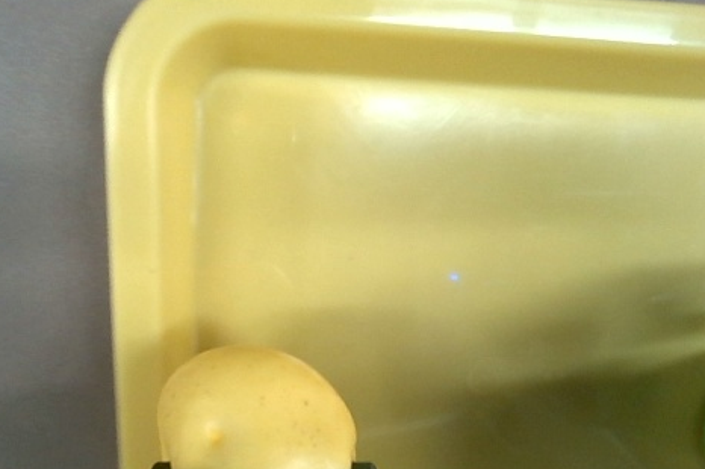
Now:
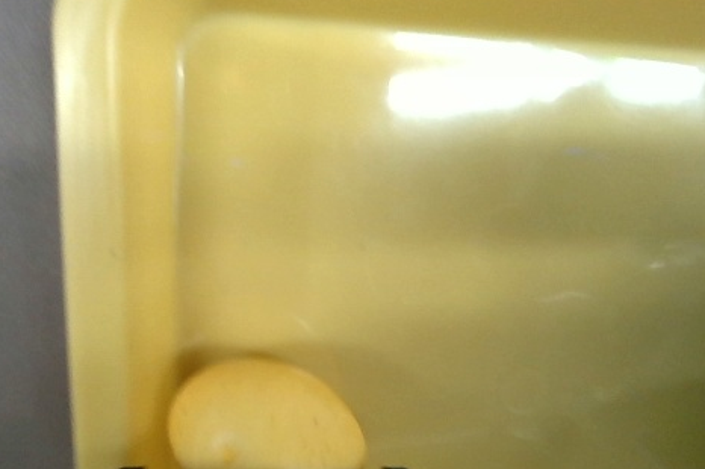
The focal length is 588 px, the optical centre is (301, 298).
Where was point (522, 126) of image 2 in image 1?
[484, 159]
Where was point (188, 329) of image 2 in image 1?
[206, 329]
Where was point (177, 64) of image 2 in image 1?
[199, 111]
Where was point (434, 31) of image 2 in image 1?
[410, 82]
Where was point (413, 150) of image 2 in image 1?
[394, 179]
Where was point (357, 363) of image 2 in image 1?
[350, 358]
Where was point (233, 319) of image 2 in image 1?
[245, 322]
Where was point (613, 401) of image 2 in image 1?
[568, 389]
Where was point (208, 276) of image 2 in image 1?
[223, 285]
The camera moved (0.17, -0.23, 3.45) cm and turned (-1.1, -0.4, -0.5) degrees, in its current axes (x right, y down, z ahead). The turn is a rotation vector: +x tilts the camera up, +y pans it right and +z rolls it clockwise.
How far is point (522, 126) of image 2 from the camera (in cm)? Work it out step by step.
In image 1: (484, 159)
Lens distortion: small
Corrected for the turn = (484, 159) rotated by (1.1, 0.4, 0.5) degrees = (491, 148)
Shift in x = 491 - 522 = -31 px
Pixels from centre = 491 - 301 = 190 px
Depth = (focal length * move right - pixels from centre * move ahead) / shift = (588 * 0.17 - 190 * 3.45) / (-31) = (99.96 - 655.5) / (-31) = -555.54 / (-31) = 17.9 cm
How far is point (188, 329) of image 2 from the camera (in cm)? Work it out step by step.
In image 1: (206, 329)
Lens distortion: small
Corrected for the turn = (206, 329) rotated by (1.1, 0.4, 0.5) degrees = (210, 317)
Shift in x = 210 - 188 = 22 px
Pixels from centre = 210 - 301 = -91 px
Depth = (focal length * move right - pixels from centre * move ahead) / shift = (588 * 0.17 - (-91) * 3.45) / 22 = (99.96 - (-313.95)) / 22 = 413.91 / 22 = 18.8 cm
